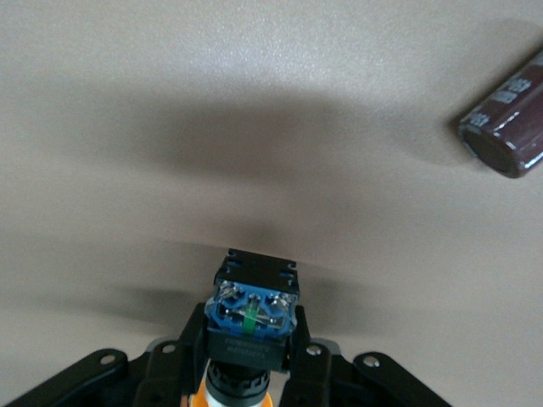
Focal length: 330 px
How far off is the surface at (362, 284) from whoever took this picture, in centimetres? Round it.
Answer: 16 cm
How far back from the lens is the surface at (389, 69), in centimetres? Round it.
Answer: 13 cm
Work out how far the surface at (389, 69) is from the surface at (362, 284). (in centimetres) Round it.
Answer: 10 cm
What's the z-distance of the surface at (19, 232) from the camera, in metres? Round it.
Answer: 0.15 m
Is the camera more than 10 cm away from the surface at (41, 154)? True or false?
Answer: true
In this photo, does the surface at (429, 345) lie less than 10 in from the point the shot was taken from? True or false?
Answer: true
